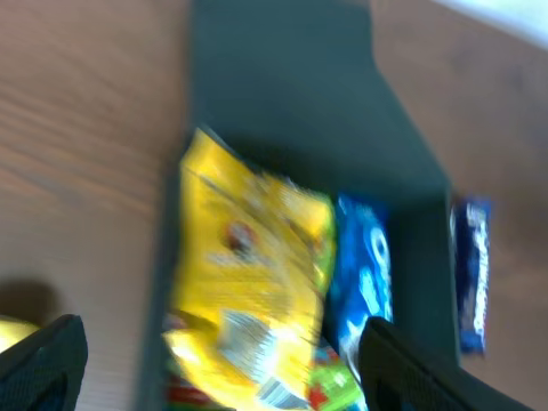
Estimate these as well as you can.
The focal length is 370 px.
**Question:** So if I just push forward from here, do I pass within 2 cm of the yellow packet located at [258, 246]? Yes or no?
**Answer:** no

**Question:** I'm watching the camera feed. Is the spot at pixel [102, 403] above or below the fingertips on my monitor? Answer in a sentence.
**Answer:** The spot at pixel [102, 403] appears below the fingertips in the camera image.

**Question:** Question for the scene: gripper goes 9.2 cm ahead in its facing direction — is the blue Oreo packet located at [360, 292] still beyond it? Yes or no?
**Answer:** yes

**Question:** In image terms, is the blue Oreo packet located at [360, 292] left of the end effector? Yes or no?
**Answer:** no

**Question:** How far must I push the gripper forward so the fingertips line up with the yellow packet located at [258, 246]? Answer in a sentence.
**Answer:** The forward distance from the fingertips along the gripper's axis to the yellow packet located at [258, 246] is 10.8 cm.

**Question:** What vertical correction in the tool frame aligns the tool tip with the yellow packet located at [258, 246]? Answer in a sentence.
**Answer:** For the arm to point straight at the yellow packet located at [258, 246], its up/down shift in the gripper's frame is 4.1 cm down.

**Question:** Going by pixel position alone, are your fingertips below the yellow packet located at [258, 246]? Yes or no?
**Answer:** Yes.

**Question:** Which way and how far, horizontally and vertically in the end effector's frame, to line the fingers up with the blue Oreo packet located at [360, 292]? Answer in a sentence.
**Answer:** The alignment correction needed for the blue Oreo packet located at [360, 292] in the gripper's own frame is 10.1 cm to the right and 10.1 cm down.

